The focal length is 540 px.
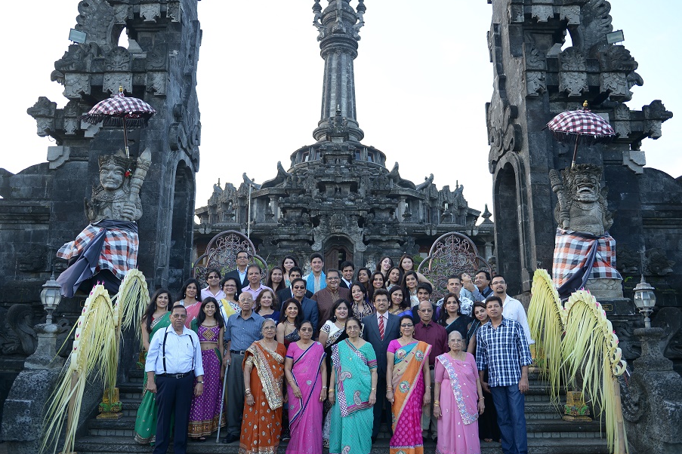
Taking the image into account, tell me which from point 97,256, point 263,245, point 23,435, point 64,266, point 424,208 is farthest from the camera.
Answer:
point 424,208

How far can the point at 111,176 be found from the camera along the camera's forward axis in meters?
9.35

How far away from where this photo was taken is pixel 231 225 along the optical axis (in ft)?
122

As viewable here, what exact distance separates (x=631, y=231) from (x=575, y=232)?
116 inches

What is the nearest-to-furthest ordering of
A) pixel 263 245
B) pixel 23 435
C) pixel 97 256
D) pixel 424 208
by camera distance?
pixel 23 435 → pixel 97 256 → pixel 263 245 → pixel 424 208

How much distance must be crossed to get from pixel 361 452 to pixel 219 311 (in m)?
2.41

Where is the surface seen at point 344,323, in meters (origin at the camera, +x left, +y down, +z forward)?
(-0.04, 1.16, 6.47)

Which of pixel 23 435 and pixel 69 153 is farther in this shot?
pixel 69 153

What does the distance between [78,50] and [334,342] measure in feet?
29.6

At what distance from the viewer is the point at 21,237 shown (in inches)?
469

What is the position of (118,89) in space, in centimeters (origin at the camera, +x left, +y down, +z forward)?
(456, -282, 1102)

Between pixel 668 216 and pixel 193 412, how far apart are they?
10558 mm

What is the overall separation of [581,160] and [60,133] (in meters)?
11.2

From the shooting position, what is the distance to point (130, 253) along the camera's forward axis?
9397mm

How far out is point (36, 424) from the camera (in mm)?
5770

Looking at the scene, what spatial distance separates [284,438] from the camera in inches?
254

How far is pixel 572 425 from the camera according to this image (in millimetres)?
6660

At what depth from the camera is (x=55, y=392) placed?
6.08 m

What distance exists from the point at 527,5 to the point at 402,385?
947cm

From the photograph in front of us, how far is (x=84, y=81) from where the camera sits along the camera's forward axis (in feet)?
36.9

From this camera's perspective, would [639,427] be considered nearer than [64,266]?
Yes

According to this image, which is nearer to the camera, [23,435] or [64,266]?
[23,435]

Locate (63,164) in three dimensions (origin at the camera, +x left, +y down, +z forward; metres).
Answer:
(6.14, -1.40, 11.89)
